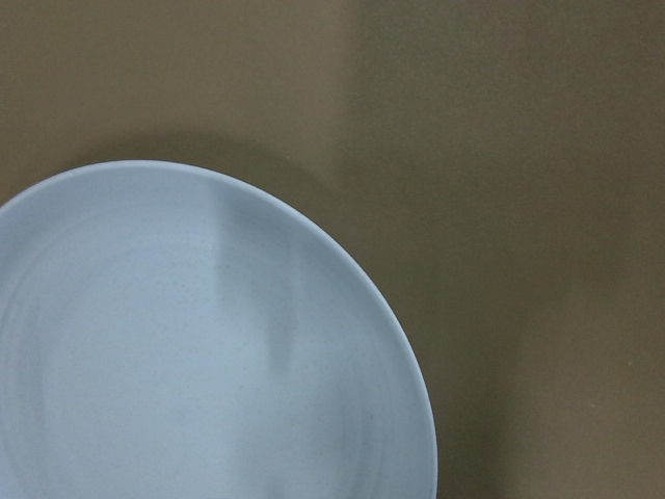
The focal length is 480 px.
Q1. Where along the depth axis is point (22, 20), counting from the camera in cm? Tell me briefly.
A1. 21.5 centimeters or so.

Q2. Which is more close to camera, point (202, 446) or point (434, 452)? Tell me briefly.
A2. Looks like point (434, 452).

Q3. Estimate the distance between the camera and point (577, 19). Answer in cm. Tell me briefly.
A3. 17.6 centimeters, roughly.

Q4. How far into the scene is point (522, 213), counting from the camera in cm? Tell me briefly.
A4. Approximately 18.7 centimeters.

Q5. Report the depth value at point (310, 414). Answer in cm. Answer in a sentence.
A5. It's about 20.6 centimeters away.

